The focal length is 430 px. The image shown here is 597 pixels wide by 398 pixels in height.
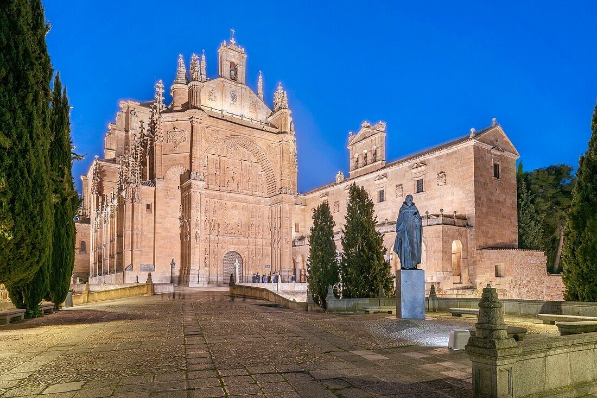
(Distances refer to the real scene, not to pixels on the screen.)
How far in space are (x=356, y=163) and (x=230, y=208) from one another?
14717 mm

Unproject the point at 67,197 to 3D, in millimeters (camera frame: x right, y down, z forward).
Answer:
(-8363, -39, 15438)

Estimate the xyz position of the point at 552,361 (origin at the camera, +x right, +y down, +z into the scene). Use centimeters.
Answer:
(292, 187, 490)

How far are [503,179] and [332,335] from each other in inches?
1127

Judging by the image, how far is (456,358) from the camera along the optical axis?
22.4 ft

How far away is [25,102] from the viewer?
11.2 metres

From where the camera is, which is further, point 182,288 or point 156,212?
point 156,212

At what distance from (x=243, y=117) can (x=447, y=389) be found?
38.9m

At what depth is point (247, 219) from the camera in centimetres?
4059

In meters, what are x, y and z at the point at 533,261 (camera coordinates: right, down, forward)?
(16.48, 4.42, 29.94)

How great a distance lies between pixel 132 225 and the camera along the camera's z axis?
111ft

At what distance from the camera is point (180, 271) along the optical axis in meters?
35.8

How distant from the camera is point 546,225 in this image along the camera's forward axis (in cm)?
3591

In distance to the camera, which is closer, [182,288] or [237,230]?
[182,288]

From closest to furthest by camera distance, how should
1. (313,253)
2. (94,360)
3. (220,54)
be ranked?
(94,360) < (313,253) < (220,54)

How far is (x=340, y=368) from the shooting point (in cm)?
624

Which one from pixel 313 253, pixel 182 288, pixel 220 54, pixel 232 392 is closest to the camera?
pixel 232 392

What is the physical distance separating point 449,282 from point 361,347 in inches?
907

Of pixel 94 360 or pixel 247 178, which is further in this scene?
pixel 247 178

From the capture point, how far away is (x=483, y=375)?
179 inches

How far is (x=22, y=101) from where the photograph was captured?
11250mm

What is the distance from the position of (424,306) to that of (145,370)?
25.5 feet

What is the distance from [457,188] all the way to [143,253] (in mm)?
24969
